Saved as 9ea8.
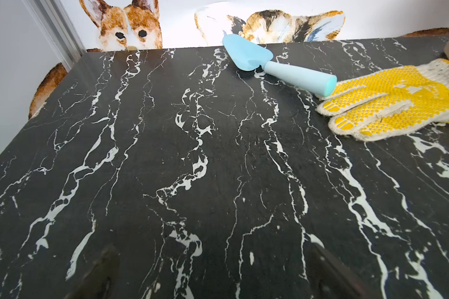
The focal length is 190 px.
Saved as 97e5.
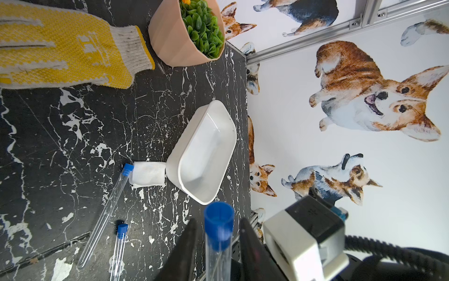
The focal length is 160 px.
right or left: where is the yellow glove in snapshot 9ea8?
Right.

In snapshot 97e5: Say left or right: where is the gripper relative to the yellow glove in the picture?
Right.

